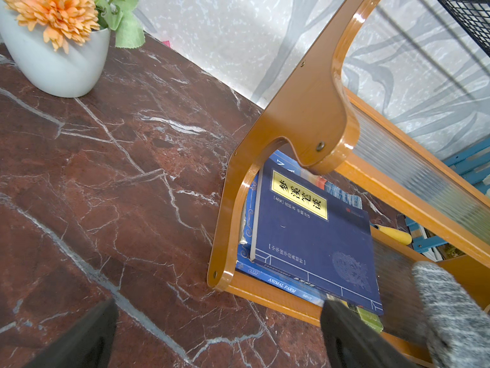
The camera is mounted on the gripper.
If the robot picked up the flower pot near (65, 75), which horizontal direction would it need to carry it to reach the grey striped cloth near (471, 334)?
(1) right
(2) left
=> (1)
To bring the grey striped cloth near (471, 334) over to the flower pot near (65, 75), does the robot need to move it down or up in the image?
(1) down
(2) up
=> (2)
